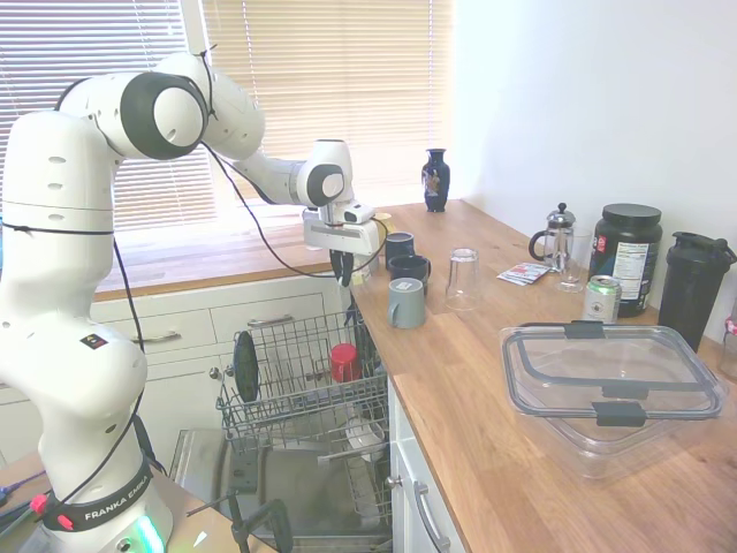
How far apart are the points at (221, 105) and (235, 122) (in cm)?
3.4
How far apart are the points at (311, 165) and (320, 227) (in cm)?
20.1
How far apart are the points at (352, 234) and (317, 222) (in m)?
0.100
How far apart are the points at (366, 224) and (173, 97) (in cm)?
53.0
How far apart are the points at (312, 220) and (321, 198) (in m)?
0.169
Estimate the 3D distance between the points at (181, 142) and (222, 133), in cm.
13.9
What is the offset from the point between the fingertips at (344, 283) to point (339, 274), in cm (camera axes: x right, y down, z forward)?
-1.3, -2.3, -1.6
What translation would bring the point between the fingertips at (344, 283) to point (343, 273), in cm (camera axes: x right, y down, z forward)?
-0.1, -2.6, -2.6
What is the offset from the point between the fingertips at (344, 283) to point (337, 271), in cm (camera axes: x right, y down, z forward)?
-1.6, -3.1, -1.9
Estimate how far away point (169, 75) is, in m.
0.547
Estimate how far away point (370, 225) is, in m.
1.011
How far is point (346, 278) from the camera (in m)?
1.102
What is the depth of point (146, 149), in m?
0.553
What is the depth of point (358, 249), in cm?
103.5
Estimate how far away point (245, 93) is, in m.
0.712
